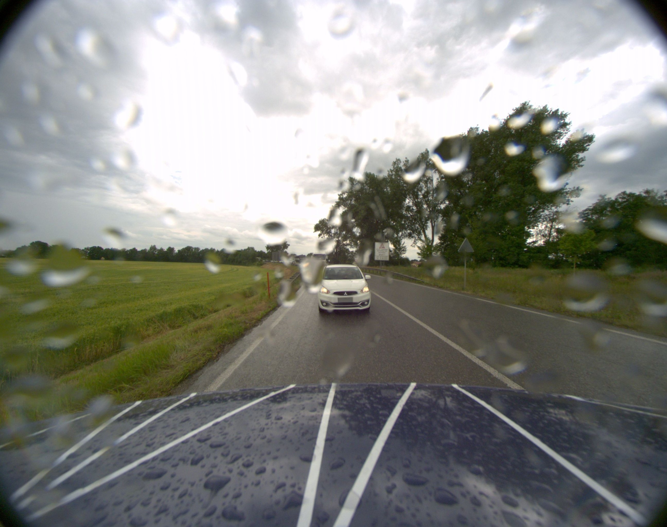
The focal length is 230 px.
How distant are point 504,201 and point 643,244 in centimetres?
1805

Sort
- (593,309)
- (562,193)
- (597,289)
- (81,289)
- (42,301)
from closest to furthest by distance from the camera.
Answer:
(593,309), (42,301), (597,289), (81,289), (562,193)

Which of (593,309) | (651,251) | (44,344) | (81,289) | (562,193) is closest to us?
(44,344)

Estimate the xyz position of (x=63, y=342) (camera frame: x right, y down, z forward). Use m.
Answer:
(-7.08, 1.98, 6.11)

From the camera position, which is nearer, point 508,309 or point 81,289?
point 508,309

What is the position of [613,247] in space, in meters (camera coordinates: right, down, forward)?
(33.74, -2.20, 28.36)

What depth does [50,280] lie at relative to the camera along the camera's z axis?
2554cm

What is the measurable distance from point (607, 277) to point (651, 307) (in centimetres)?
1289

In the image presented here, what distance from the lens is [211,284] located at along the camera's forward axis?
25.1 meters

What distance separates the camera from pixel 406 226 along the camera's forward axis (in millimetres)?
69660

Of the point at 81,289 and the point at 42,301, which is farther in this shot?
the point at 81,289

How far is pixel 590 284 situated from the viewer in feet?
51.7

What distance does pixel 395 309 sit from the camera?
8020mm

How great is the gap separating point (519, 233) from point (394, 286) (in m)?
34.3

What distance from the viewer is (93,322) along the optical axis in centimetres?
843

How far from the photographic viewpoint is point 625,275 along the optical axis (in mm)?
17886

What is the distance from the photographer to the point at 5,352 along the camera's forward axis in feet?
19.0

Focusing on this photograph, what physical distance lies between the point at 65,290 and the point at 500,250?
5300cm

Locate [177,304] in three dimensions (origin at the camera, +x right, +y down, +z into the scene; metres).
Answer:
(-8.54, 2.06, 12.74)

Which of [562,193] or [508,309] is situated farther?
[562,193]

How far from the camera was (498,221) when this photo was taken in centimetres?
4005

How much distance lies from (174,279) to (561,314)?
36223 mm

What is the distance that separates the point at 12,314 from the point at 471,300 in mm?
19198
